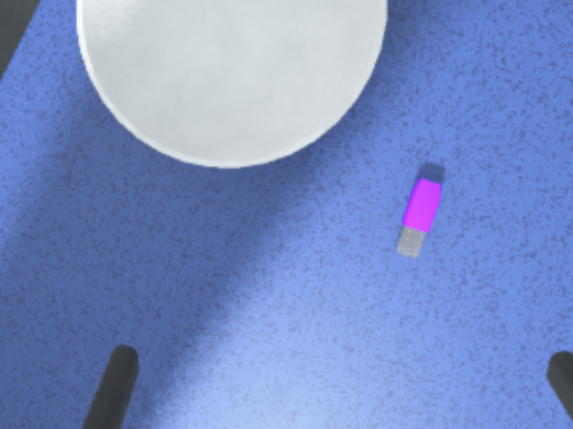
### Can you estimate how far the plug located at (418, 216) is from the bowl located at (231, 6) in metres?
about 0.151 metres

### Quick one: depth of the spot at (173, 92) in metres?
about 0.322 metres

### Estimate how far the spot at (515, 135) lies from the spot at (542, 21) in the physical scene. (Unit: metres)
about 0.060 metres

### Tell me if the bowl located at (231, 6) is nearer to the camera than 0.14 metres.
no

